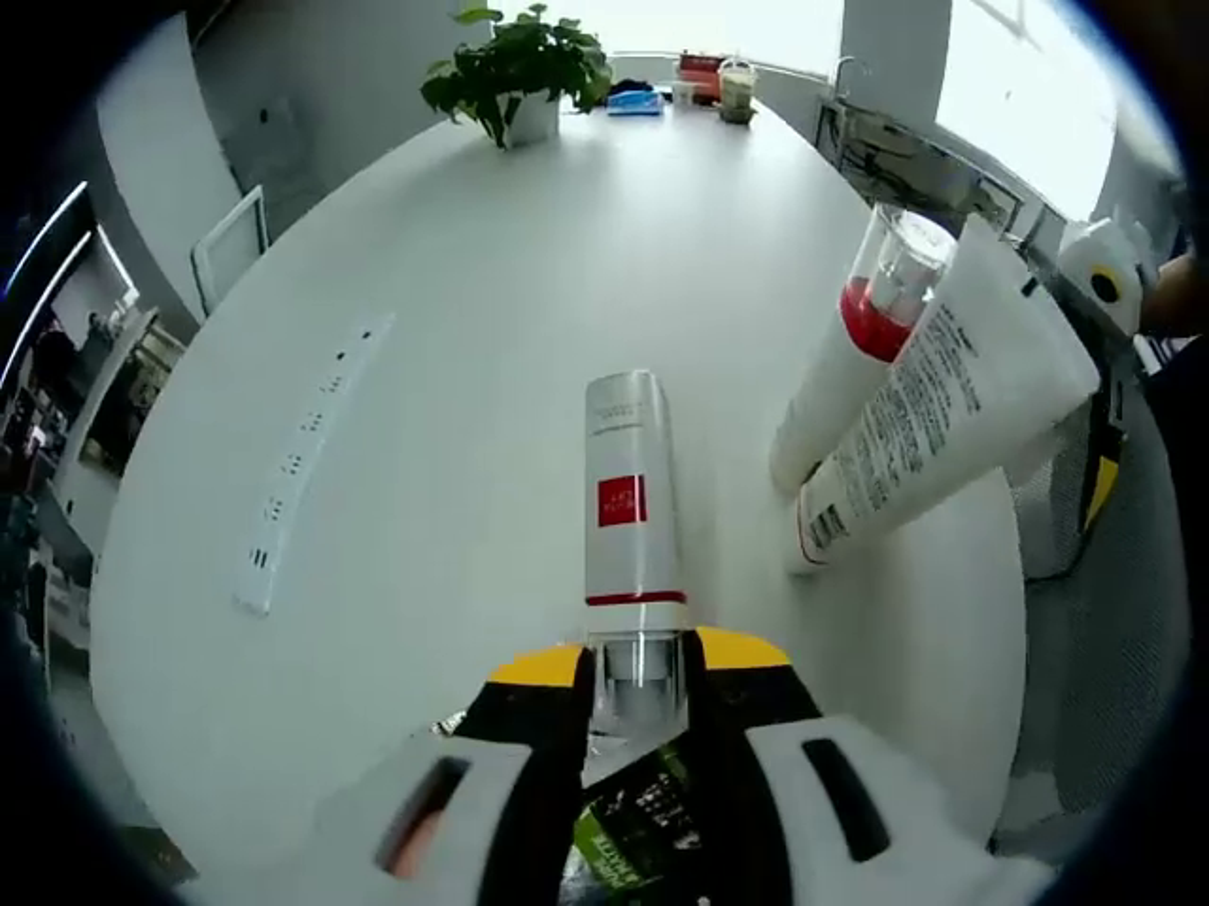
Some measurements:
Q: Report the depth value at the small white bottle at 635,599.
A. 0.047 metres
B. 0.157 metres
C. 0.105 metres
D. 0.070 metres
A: C
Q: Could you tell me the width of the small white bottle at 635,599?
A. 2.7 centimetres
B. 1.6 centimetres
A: A
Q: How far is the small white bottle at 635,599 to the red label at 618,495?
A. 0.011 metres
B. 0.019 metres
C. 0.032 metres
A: C
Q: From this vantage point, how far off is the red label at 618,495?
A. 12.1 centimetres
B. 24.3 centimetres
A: A
